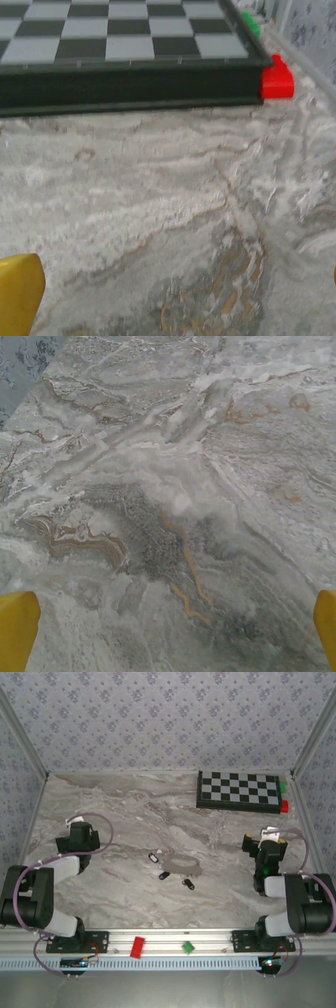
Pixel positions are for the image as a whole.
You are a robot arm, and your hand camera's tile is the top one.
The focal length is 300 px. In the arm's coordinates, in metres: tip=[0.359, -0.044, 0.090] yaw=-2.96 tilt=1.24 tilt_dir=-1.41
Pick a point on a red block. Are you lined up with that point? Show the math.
Red block: at (276, 80)
Where the gripper would land if it went straight down: (183, 332)
Offset right in the picture ≈ 0.087 m
Offset up in the picture ≈ 0.202 m
Picture right, in the arm's axes = (cos(yaw), sin(yaw)) = (cos(-2.96), sin(-2.96)) = (-0.984, -0.181)
Picture up, in the arm's axes = (-sin(yaw), cos(yaw)) = (0.181, -0.984)
Move = offset right * picture right + offset up * picture up = 0.087 * (-0.984, -0.181) + 0.202 * (0.181, -0.984) = (-0.049, -0.215) m
New position = tip + move = (0.359, -0.044) + (-0.049, -0.215) = (0.310, -0.259) m
Length of the move = sqrt((-0.049)^2 + (-0.215)^2) = 0.221 m
Lined up (within 0.02 m)? 0.221 >= 0.02, so no
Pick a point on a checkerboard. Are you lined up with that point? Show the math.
Checkerboard: at (95, 41)
Where the gripper would land if it went straight down: (183, 332)
Offset right in the picture ≈ -0.078 m
Offset up in the picture ≈ 0.213 m
Picture right, in the arm's axes = (cos(yaw), sin(yaw)) = (cos(-2.96), sin(-2.96)) = (-0.984, -0.181)
Picture up, in the arm's axes = (-sin(yaw), cos(yaw)) = (0.181, -0.984)
Move = offset right * picture right + offset up * picture up = -0.078 * (-0.984, -0.181) + 0.213 * (0.181, -0.984) = (0.115, -0.195) m
New position = tip + move = (0.359, -0.044) + (0.115, -0.195) = (0.474, -0.239) m
Length of the move = sqrt(0.115^2 + (-0.195)^2) = 0.226 m
Lined up (within 0.02 m)? 0.226 >= 0.02, so no
